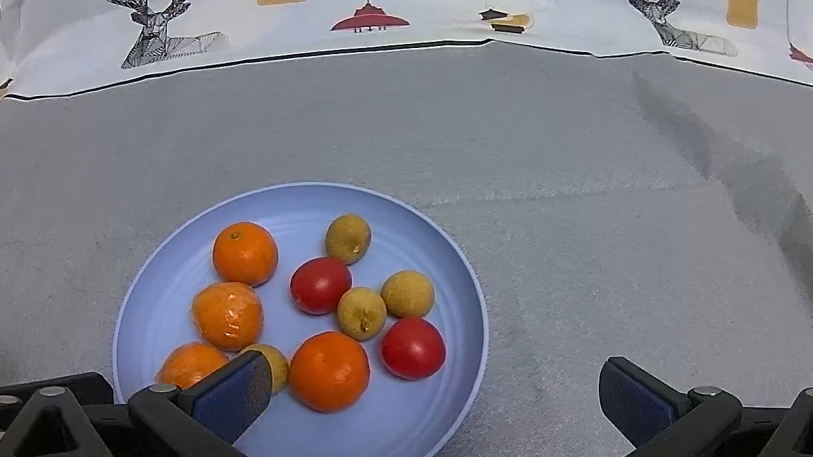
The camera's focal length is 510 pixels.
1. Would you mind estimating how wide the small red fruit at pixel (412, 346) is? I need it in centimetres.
3.1 centimetres
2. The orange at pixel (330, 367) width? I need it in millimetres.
37 millimetres
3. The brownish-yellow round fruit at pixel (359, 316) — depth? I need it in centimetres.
25.6 centimetres
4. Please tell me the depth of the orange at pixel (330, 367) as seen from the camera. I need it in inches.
8.8 inches
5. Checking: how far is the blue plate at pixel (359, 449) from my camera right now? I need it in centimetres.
22.4 centimetres
